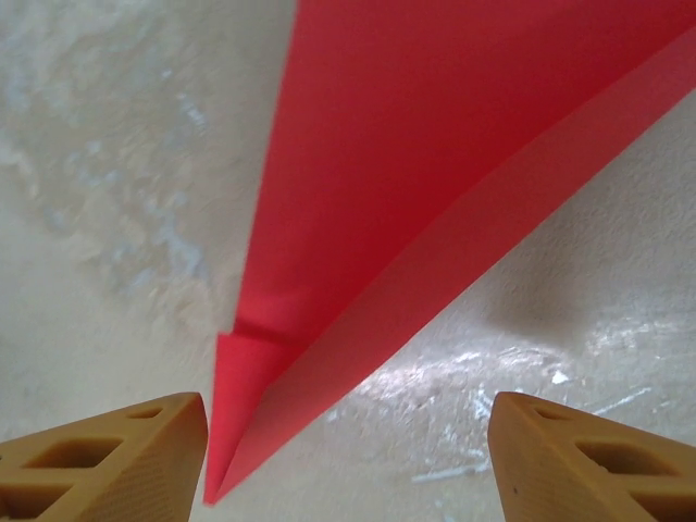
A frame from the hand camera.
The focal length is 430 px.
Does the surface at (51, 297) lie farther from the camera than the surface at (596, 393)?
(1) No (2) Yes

(2) Yes

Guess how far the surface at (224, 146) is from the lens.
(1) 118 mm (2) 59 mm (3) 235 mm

(1) 118 mm

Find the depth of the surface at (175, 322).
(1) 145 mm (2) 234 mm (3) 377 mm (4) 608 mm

(1) 145 mm

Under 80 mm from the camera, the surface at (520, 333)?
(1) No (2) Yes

(1) No

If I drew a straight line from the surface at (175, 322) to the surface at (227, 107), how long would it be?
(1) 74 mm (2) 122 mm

(1) 74 mm

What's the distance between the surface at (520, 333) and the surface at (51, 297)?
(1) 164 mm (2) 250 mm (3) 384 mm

(1) 164 mm

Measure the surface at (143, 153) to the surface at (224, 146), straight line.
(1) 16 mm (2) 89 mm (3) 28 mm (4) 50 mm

(3) 28 mm

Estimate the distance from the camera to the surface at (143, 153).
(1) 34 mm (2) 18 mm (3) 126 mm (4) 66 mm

(3) 126 mm

